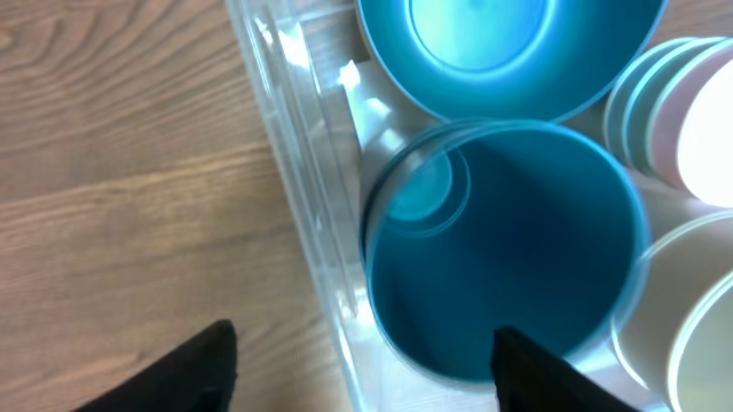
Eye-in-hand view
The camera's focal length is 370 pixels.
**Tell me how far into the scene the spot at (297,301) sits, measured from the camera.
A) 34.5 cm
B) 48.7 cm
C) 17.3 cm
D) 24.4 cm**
A

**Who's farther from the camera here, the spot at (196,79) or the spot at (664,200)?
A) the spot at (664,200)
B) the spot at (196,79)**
B

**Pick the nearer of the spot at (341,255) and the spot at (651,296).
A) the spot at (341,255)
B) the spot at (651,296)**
B

